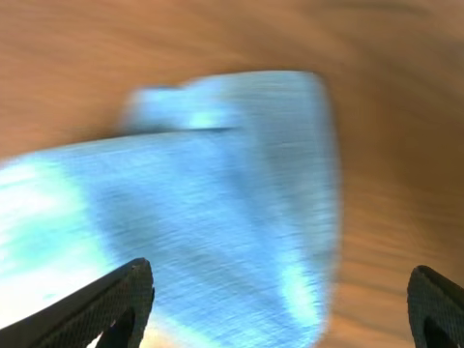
For alignment with the cloth near (186, 193), what lateral step should the arm take? I need it in cm. No need to be exact. Count right as positive. -7
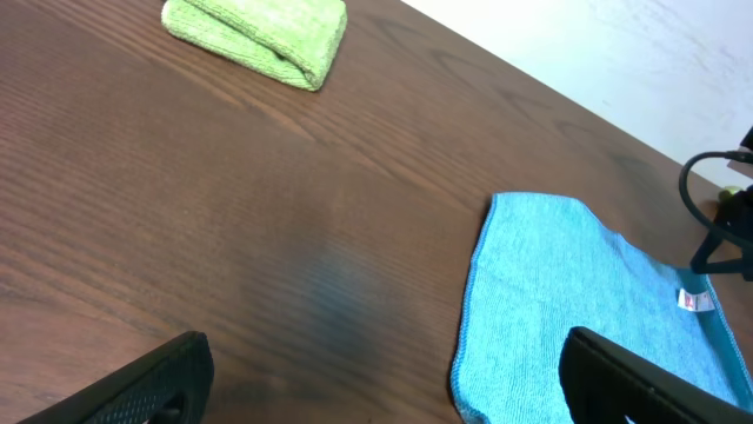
For alignment with the green cloth near (260, 34), what lateral step should the arm take? I need it in cm. No need to be exact. Positive means right. -10
